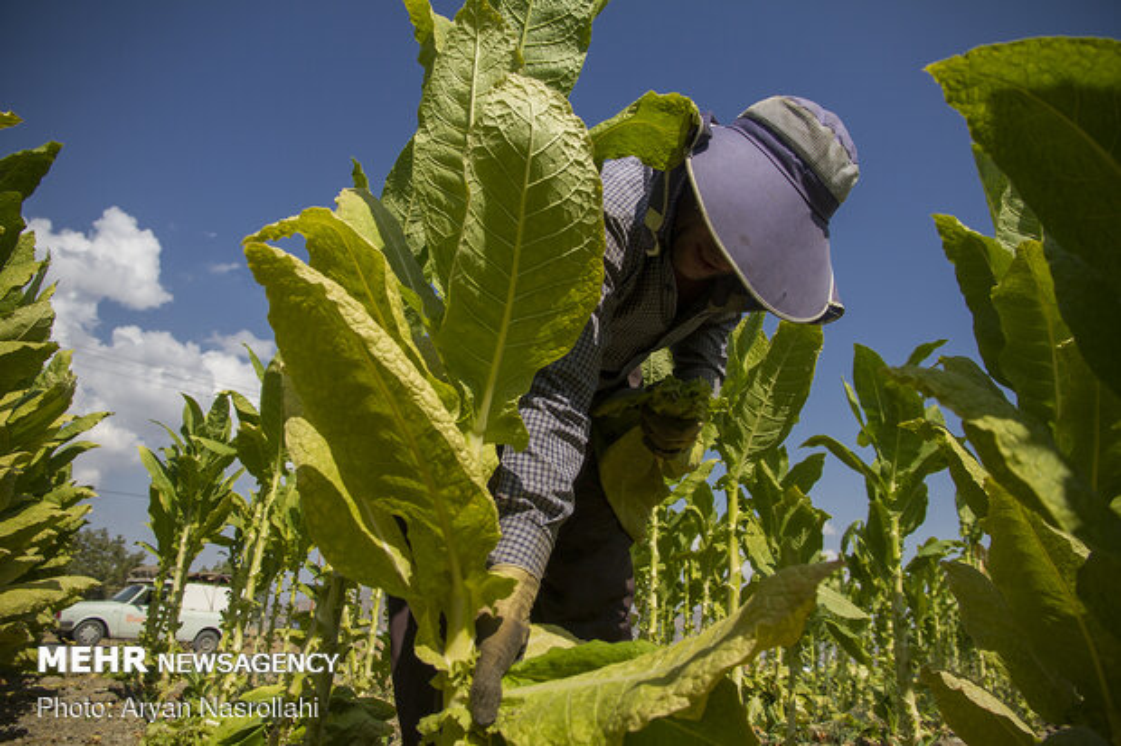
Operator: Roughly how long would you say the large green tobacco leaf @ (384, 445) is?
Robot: The maximum extent of the large green tobacco leaf @ (384, 445) is roughly 45.2 centimeters.
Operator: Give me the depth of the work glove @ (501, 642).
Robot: The work glove @ (501, 642) has a depth from the camera of 86.5 centimeters.
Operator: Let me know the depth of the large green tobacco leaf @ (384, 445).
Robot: The depth at the large green tobacco leaf @ (384, 445) is 80.9 centimeters.
